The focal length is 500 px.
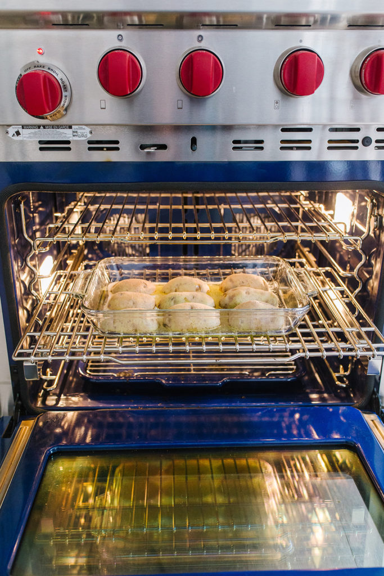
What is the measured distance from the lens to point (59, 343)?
1.25 metres

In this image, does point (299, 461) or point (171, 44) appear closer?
point (171, 44)

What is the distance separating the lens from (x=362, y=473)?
3.37 ft

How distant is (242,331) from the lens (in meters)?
1.10

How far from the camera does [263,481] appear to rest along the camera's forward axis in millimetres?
1031

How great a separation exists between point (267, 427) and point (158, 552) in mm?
361

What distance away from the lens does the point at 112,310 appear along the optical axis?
3.54 feet

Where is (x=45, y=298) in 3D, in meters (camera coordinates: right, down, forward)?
(-0.33, 0.02, 1.14)

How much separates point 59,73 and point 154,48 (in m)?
0.17

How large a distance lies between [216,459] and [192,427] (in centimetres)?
9

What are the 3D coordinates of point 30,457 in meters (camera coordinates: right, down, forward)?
(-0.33, 0.34, 1.02)

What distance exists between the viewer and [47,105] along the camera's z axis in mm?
852

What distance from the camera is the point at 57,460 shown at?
1.05 m

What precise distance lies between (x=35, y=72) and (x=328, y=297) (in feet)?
2.68

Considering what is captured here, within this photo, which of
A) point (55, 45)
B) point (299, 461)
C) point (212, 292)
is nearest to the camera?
point (55, 45)

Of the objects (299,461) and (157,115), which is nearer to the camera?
(157,115)

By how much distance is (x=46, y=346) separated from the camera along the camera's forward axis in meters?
1.08

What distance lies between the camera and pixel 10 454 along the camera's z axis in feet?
3.39

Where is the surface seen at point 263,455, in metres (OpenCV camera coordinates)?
(0.15, 0.36, 1.08)

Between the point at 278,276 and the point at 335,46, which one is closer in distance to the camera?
the point at 335,46

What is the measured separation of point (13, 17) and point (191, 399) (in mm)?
873

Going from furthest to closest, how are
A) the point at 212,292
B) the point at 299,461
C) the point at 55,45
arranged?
the point at 212,292, the point at 299,461, the point at 55,45

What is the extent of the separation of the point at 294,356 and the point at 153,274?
0.56 m
